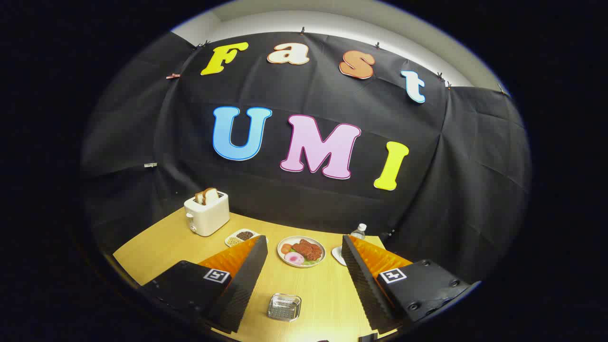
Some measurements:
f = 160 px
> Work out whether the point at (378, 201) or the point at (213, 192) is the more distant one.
point at (378, 201)
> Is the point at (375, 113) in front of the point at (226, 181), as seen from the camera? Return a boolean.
True
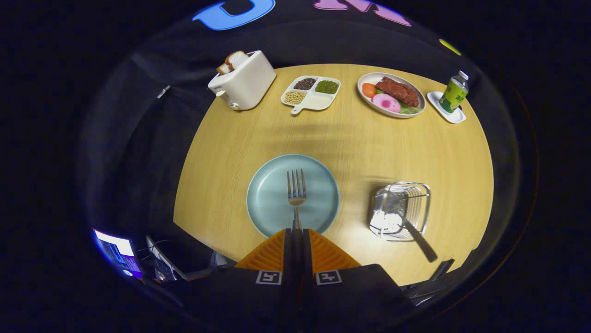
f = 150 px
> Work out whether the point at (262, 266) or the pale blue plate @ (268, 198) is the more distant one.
pale blue plate @ (268, 198)
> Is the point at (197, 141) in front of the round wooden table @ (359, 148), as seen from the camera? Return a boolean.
False
